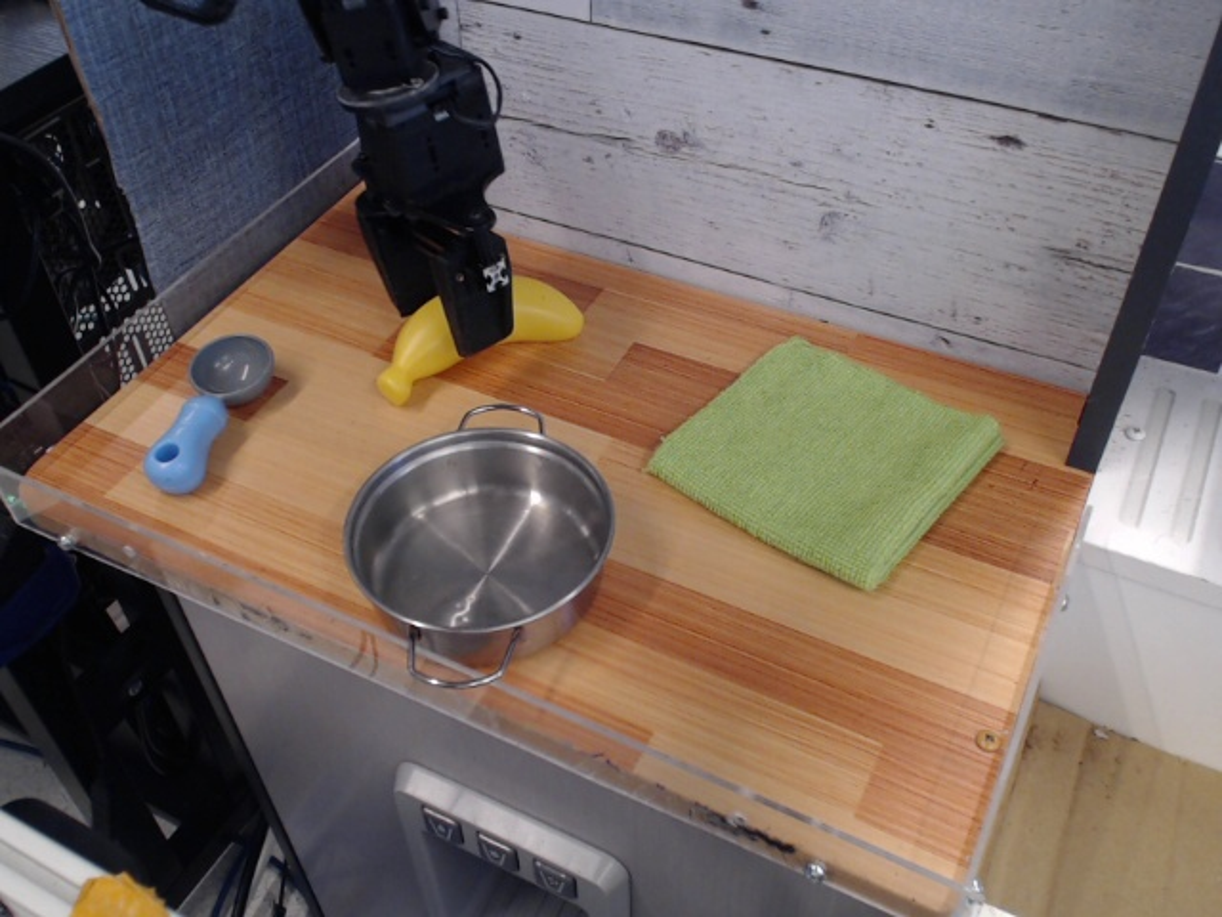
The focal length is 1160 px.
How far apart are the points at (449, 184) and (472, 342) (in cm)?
6.4
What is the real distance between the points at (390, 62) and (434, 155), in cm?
4.0
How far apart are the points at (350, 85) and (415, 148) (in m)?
0.03
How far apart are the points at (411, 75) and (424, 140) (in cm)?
2.6
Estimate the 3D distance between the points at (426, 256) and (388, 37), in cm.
11.6
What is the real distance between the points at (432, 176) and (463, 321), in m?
0.06
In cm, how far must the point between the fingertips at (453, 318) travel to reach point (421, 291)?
2.7
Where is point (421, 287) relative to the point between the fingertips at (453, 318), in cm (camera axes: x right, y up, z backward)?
-1.7, 1.6, -1.4
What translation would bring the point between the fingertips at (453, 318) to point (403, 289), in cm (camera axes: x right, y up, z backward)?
-2.3, 1.4, -0.9
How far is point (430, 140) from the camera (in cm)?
44.9
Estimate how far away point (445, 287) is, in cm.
45.9
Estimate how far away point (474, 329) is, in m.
0.48
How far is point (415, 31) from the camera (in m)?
0.43
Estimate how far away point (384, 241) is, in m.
0.50
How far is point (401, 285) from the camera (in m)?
0.52
